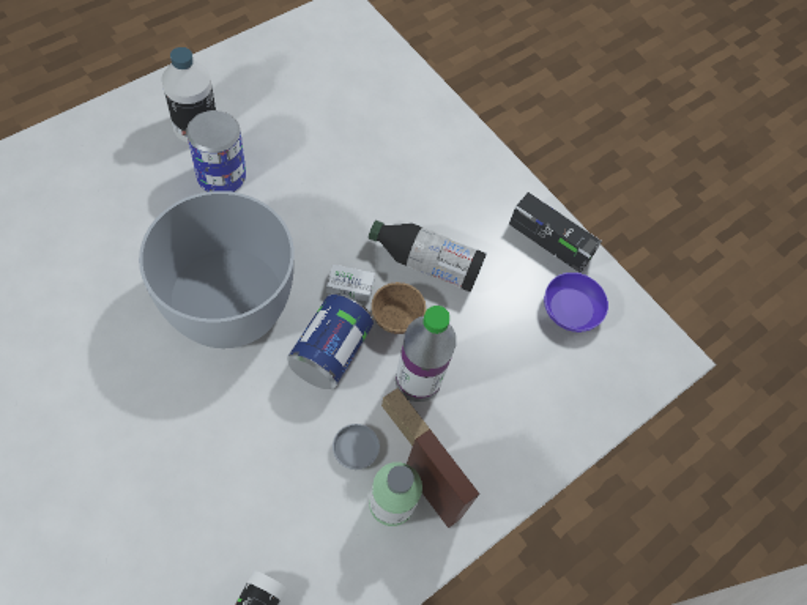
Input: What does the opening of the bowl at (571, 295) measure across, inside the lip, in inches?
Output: roughly 3.5 inches
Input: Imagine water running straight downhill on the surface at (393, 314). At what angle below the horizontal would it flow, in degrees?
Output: roughly 0°
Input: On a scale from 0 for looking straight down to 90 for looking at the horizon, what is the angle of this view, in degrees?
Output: roughly 28°
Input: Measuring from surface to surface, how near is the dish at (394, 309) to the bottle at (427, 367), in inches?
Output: roughly 1.1 inches
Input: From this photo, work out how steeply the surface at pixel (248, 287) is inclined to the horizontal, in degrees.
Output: roughly 0°
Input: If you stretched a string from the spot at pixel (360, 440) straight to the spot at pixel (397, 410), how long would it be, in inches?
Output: roughly 2.5 inches
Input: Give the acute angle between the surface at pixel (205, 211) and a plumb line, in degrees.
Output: roughly 4°
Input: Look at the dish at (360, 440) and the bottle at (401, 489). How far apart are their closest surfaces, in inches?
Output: roughly 1.0 inches
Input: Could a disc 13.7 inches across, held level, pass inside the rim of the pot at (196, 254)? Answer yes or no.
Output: no
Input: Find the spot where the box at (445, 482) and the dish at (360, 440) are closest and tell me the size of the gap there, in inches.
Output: roughly 1.5 inches
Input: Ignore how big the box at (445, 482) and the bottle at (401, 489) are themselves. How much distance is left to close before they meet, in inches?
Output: roughly 0.4 inches
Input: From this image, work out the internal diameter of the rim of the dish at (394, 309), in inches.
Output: roughly 2.8 inches
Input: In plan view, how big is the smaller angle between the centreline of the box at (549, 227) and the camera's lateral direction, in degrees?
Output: roughly 38°
